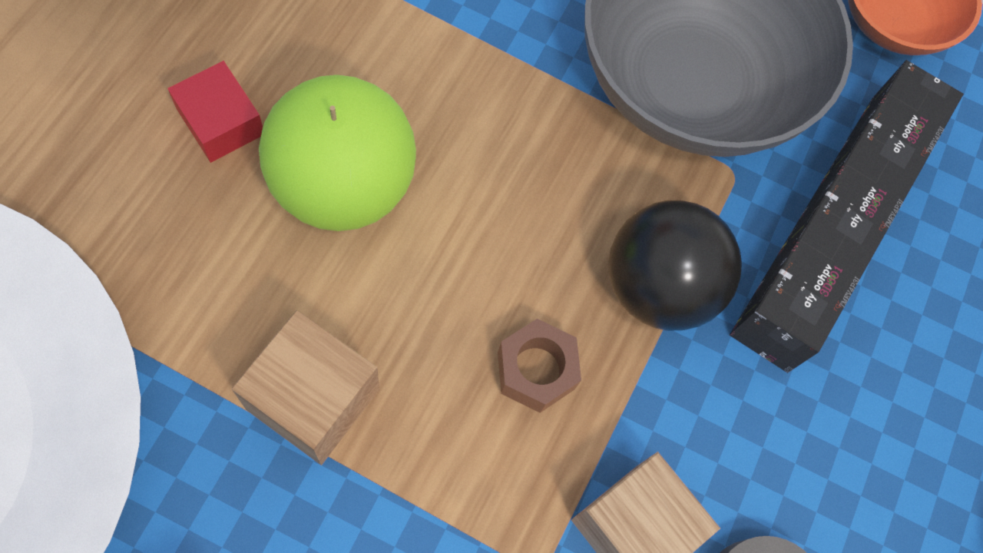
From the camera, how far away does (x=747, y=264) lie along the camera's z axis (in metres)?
0.541

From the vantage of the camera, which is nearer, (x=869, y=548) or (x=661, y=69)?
(x=869, y=548)

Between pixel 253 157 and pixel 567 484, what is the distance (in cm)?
24.3

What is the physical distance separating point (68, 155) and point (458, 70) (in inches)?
8.61

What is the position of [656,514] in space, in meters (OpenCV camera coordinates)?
(0.076, 0.109, 0.445)

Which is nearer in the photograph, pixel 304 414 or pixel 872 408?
pixel 304 414

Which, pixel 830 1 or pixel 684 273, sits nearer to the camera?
pixel 684 273

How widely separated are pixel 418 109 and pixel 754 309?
0.215 metres

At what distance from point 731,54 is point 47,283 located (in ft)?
1.310

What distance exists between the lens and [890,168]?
1.704ft

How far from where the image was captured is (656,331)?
1.708 ft

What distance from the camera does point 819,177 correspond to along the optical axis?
56.3 cm

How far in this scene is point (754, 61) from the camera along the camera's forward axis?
578mm

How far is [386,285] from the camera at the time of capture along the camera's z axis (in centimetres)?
51.6

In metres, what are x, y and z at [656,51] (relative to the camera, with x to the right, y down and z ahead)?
(0.097, -0.133, 0.576)

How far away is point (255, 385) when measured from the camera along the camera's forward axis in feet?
1.459

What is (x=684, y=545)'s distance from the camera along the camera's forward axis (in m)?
0.442

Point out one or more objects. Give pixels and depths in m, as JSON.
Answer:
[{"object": "cube", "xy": [308, 386], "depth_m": 0.446}, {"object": "box", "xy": [846, 219], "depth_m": 0.507}]
